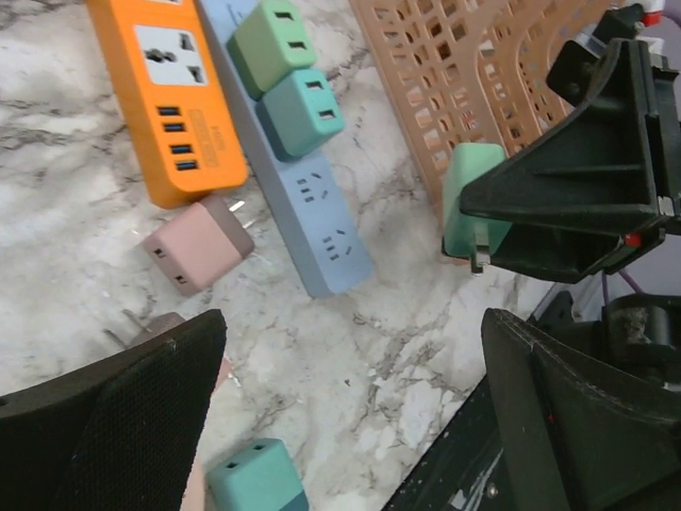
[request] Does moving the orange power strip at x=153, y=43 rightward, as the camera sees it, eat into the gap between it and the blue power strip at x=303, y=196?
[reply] yes
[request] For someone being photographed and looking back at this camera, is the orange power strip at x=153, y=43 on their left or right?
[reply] right
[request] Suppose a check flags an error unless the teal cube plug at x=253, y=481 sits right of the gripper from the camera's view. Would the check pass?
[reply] no
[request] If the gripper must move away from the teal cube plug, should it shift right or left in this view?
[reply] right
